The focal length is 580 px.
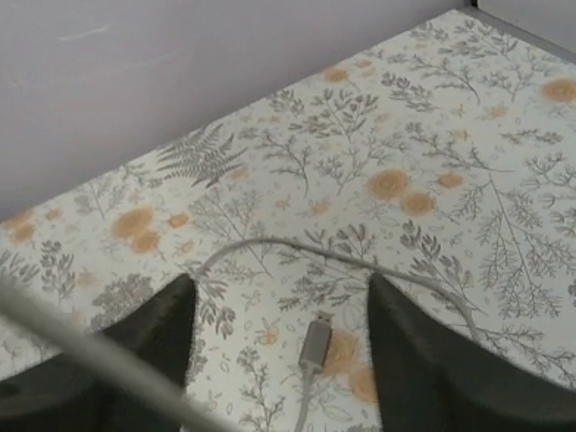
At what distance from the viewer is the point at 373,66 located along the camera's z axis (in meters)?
0.697

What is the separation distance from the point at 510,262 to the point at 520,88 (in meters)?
0.234

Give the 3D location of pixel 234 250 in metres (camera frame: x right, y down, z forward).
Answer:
(-0.049, 0.031, 0.527)

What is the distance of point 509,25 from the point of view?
0.688m

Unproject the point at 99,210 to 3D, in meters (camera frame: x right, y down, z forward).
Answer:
(-0.208, -0.006, 0.634)

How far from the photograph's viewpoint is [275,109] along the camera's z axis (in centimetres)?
68.9

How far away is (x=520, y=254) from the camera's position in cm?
43.5

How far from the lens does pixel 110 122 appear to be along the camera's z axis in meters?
0.706

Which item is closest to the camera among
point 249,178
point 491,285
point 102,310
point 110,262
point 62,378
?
point 62,378

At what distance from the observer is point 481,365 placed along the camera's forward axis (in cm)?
8.7

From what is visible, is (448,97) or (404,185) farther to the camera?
(448,97)

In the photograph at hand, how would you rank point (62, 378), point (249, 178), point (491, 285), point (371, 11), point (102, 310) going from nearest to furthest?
1. point (62, 378)
2. point (491, 285)
3. point (102, 310)
4. point (249, 178)
5. point (371, 11)

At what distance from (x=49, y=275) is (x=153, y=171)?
165 mm

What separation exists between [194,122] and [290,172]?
214mm

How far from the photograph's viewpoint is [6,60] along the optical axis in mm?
624

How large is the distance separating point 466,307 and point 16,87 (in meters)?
0.533

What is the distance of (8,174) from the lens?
695 mm

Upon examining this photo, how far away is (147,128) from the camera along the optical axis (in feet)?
2.386

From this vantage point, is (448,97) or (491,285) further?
(448,97)

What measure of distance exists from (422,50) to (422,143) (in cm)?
18.5

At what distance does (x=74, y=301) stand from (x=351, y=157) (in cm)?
30.0

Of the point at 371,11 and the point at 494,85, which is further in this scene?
the point at 371,11

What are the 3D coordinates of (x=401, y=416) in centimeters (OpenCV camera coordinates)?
(2.0, 3.5, 10.0)
